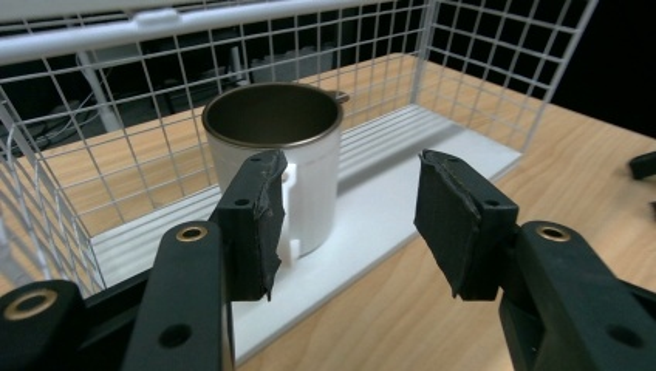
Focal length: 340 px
distance camera the spot at pixel <351, 125>
(Unit: mm) No need to be exact. Return JSON.
=> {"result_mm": 422}
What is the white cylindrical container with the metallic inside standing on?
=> It is standing on a flat white panel beside the wire mesh.
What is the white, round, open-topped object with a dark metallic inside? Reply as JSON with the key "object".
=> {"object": "mug"}
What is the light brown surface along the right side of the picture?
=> It is a wooden tabletop.
Let me know the depth of the mug at <314, 183>. (Unit: mm) No need to be exact. Return JSON.
=> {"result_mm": 202}
